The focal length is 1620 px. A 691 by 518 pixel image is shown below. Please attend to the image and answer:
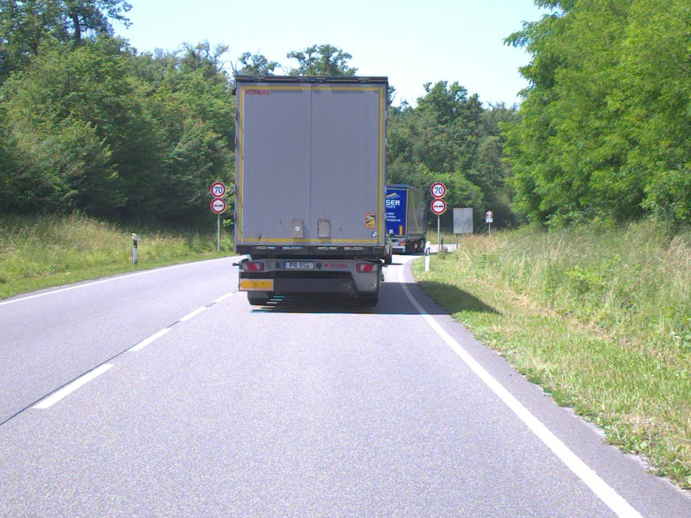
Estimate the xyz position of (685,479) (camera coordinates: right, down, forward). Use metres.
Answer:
(2.01, 1.30, 9.59)

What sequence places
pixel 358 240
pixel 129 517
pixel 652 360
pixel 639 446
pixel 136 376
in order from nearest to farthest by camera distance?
1. pixel 129 517
2. pixel 639 446
3. pixel 136 376
4. pixel 652 360
5. pixel 358 240

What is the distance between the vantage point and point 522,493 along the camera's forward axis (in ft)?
30.3

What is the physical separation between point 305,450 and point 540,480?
178 centimetres

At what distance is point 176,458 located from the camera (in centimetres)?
1041

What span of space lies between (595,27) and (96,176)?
32780mm

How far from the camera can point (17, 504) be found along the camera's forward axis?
8725 mm

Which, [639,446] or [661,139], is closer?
[639,446]

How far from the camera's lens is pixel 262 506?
866 cm

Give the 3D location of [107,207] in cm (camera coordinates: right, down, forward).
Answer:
(-1118, -240, 7593)

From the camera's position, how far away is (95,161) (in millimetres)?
74458

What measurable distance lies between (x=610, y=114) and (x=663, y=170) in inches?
338

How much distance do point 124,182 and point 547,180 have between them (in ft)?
73.6

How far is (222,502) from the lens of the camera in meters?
8.72

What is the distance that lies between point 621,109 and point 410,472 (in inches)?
1457

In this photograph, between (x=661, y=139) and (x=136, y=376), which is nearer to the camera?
(x=136, y=376)

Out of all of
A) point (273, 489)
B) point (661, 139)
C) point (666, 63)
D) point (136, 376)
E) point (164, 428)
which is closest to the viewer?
point (273, 489)

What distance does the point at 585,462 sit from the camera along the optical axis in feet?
34.1

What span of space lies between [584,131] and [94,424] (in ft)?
123

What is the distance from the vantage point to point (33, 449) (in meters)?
10.7

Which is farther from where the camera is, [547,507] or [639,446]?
[639,446]

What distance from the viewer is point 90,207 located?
74.3 metres

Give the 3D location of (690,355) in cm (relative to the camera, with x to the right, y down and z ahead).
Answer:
(389, 108, 1825)
